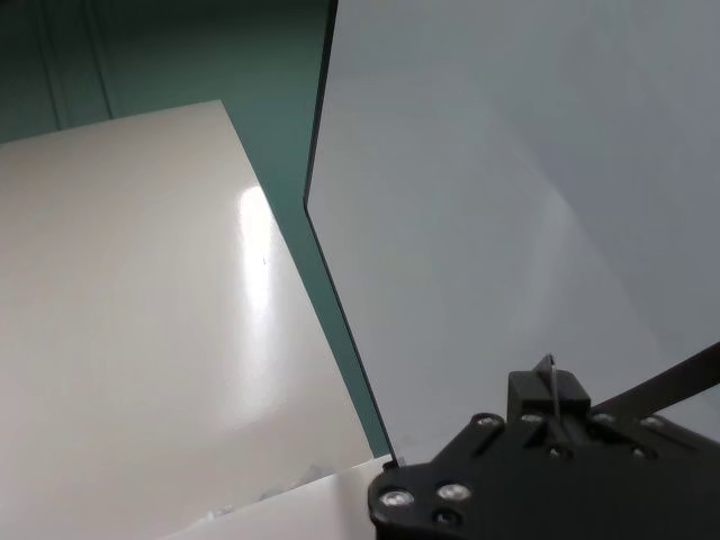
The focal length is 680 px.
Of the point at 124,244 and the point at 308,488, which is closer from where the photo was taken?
the point at 308,488

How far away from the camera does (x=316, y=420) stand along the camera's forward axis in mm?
1403

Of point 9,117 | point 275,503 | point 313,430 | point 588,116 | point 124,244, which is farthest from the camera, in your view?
point 9,117

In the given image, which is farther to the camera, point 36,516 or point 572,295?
point 36,516

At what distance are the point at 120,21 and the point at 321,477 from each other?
5.201ft

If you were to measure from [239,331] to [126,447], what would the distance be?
1.108 ft

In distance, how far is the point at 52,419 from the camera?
53.74 inches

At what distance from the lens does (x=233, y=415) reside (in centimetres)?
139.6

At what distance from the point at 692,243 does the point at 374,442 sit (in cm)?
127.9

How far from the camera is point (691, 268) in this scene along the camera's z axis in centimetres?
32.1

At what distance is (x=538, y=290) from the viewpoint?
45.8cm

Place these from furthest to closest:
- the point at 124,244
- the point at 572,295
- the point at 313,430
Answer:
the point at 124,244
the point at 313,430
the point at 572,295

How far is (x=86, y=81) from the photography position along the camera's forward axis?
200.6cm

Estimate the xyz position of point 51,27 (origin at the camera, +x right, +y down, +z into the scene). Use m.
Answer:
(-0.949, -0.751, 2.047)

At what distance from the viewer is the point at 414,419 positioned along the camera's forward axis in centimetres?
82.4

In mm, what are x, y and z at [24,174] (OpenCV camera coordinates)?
(-893, -270, 1777)

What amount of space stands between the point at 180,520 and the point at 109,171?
973 mm

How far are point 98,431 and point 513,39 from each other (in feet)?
3.983

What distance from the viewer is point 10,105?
1.932 metres

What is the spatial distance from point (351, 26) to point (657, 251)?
0.436 m

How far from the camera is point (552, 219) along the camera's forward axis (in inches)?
16.49

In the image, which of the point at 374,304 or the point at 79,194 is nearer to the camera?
the point at 374,304

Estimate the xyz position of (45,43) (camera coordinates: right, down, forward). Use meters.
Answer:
(-0.954, -0.696, 2.023)
